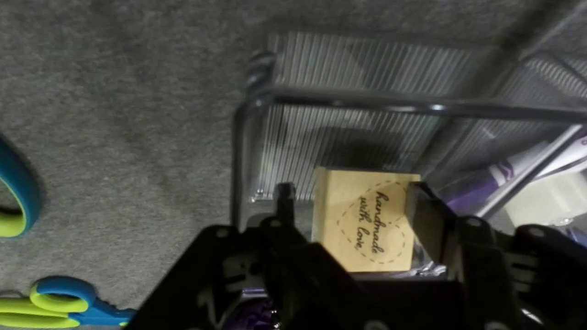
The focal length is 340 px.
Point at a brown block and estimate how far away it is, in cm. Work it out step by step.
Pixel: (367, 220)
Endpoints: (361, 272), (367, 171)
Apparent size = √((367 − 361)² + (272 − 171)²) = 101 px
Actual size ≈ 4.8 cm
Depth = focal length × actual size / apparent size = 340 × 4.8 / 101 = 16.2 cm
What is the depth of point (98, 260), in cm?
24.2
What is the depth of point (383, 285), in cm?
9.3
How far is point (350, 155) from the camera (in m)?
0.178
